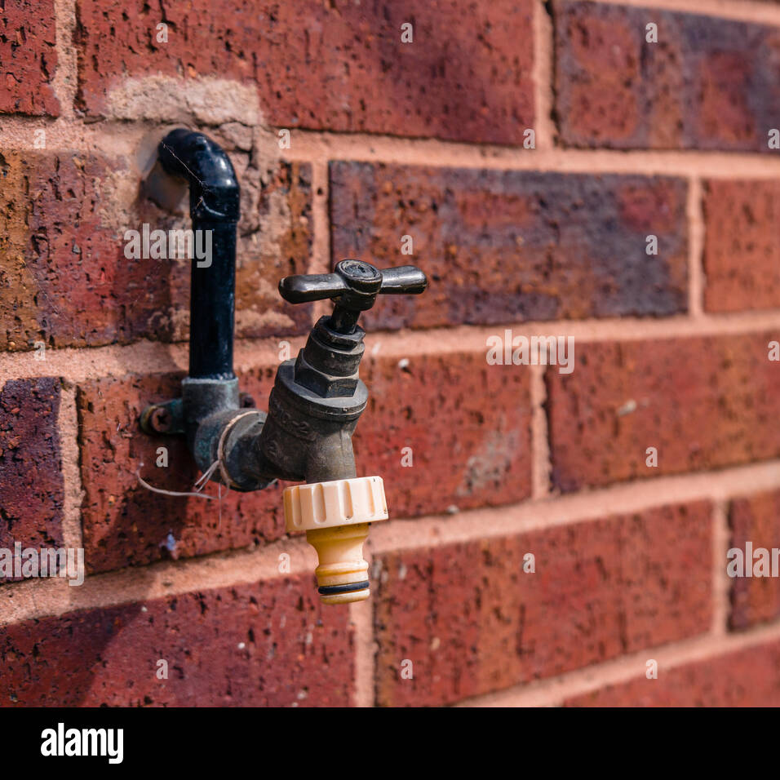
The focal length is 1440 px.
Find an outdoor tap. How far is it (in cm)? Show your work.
Position in the image: (296, 391)
Edges: (197, 133), (350, 600)
Size in pixels = √((350 - 197)² + (600 - 133)²) = 491 px
Physical size ≈ 15.8 cm
Depth = focal length × physical size / size in pixels = 1440 × 15.8 / 491 = 46.3 cm
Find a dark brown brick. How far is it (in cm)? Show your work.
Position in the image: (515, 242)
Edges: (333, 226), (686, 254)
Size in pixels = √((686 - 333)² + (254 - 226)²) = 354 px
Physical size ≈ 14.3 cm
Depth = focal length × physical size / size in pixels = 1440 × 14.3 / 354 = 58.2 cm
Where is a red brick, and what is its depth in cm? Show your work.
Position in the image: (396, 418)
Edges: (84, 488), (529, 422)
Size in pixels = √((529 - 84)² + (488 - 422)²) = 450 px
Physical size ≈ 17.2 cm
Depth = focal length × physical size / size in pixels = 1440 × 17.2 / 450 = 55.0 cm
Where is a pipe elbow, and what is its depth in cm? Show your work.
Position in the image: (202, 174)
Edges: (172, 130), (234, 222)
Size in pixels = √((234 - 172)² + (222 - 130)²) = 111 px
Physical size ≈ 3.7 cm
Depth = focal length × physical size / size in pixels = 1440 × 3.7 / 111 = 48.0 cm
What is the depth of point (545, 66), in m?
0.589
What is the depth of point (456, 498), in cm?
57.5
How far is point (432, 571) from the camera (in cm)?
57.0
